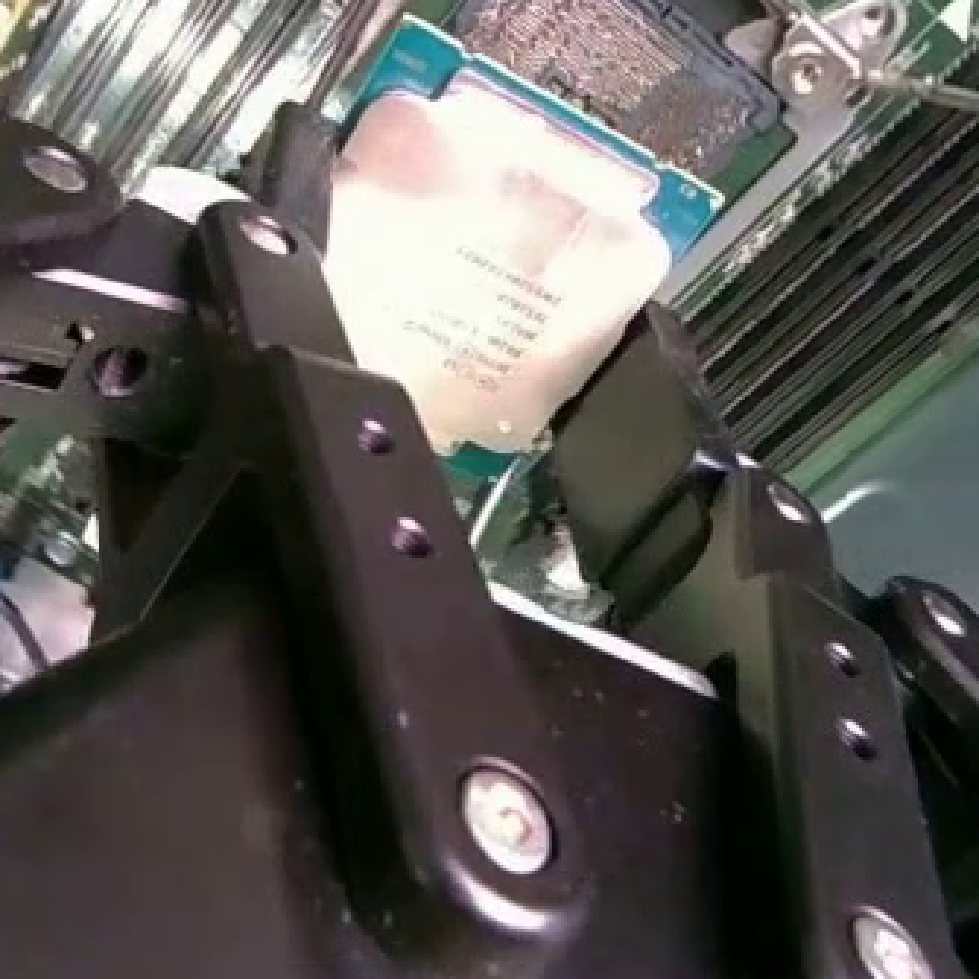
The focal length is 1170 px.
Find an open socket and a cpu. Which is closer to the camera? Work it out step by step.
Open socket: at (615, 24), depth ≈ 18.1 cm
Cpu: at (509, 270), depth ≈ 14.2 cm
Compare the depths: 14.2 < 18.1
Closer to the camera: cpu
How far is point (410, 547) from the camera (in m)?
0.079
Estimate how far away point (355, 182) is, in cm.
13.7
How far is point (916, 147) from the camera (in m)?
0.191
